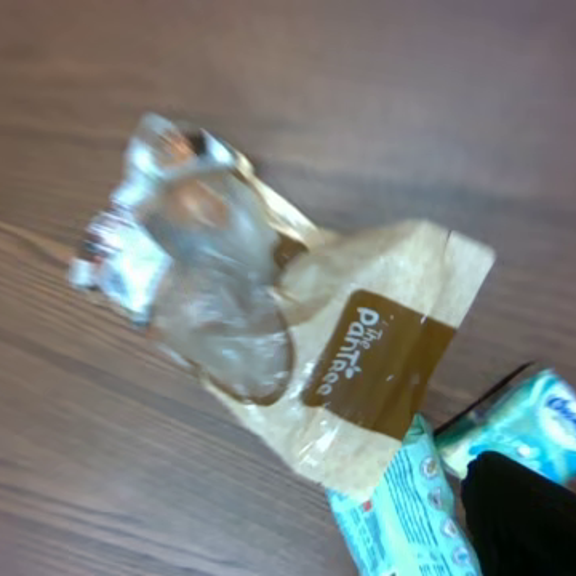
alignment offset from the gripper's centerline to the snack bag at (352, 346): Right: 6.9 cm, then down: 7.0 cm
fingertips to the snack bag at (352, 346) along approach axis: 16.1 cm
